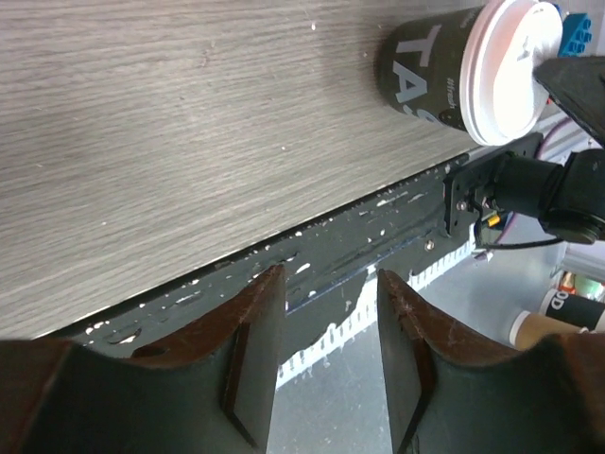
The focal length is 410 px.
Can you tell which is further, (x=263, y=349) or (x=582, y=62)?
(x=582, y=62)

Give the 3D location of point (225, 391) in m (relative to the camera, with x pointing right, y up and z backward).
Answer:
(-0.013, -0.028, -0.071)

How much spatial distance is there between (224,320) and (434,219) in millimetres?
348

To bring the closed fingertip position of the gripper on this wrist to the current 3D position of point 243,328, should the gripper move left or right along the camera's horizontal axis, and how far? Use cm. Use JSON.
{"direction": "left", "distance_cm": 2.3}

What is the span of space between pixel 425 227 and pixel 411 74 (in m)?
0.176

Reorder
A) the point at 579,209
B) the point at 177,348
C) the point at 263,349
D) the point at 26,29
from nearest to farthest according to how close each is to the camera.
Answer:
the point at 177,348
the point at 263,349
the point at 26,29
the point at 579,209

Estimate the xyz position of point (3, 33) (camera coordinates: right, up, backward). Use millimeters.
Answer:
(-120, 78, -174)

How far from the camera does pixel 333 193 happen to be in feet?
1.024

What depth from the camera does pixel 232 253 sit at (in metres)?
0.272

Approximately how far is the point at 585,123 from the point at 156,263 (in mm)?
272

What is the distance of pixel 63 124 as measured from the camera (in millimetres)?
196

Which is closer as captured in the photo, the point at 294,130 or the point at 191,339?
the point at 191,339

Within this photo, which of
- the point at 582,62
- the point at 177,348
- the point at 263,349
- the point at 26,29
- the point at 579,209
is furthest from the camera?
the point at 579,209

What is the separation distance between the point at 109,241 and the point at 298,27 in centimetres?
16.6

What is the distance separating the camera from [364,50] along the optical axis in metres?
0.289

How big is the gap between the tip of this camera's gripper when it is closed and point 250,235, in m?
0.137

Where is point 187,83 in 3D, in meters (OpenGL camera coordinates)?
(-0.061, 0.076, -0.223)

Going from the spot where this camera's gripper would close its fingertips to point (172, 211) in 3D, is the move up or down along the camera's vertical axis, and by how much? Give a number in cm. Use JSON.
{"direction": "up", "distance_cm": 2.8}

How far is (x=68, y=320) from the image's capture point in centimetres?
22.3

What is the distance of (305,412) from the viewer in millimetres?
368

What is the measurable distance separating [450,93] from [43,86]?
0.212m

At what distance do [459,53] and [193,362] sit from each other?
23.3cm

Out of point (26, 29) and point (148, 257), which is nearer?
point (26, 29)

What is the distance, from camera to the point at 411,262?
40.3 centimetres

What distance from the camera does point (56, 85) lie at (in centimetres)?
19.0

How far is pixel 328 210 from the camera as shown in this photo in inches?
12.38

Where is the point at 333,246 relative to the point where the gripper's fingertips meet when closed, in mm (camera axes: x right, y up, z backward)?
(15, 3, -180)
